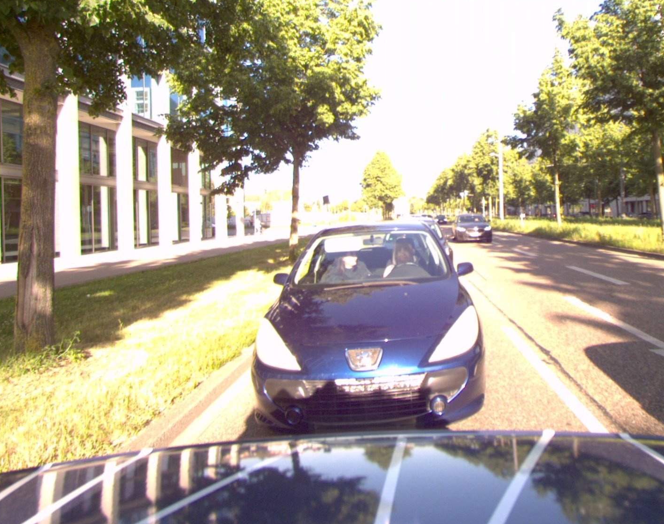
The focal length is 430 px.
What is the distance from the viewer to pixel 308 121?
14.1 meters

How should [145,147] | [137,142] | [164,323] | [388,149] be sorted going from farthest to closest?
[388,149], [145,147], [137,142], [164,323]

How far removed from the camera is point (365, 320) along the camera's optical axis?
10.6 feet

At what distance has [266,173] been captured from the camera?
657 inches

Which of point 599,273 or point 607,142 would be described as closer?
point 599,273

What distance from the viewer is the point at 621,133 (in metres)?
29.9

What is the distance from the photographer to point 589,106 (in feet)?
44.5

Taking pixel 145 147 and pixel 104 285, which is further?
pixel 145 147

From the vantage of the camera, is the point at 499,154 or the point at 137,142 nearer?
the point at 137,142

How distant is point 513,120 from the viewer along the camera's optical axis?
22158 mm

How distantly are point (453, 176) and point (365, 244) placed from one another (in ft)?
195

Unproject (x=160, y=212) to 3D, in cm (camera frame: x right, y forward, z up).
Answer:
(-1003, 2794, 313)

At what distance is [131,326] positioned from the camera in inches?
294

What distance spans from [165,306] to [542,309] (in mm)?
6892

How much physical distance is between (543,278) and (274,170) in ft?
36.6

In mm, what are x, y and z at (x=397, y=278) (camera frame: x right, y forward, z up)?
(739, 4580, -169)

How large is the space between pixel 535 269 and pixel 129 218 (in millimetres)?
20857

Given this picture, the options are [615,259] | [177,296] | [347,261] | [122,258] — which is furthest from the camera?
[122,258]

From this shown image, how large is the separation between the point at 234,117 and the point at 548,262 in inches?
434

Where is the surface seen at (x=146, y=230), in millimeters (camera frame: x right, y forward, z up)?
(-12448, 32324, 2322)

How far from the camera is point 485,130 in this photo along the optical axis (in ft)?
134

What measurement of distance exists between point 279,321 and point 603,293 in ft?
23.5

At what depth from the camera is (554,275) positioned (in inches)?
397
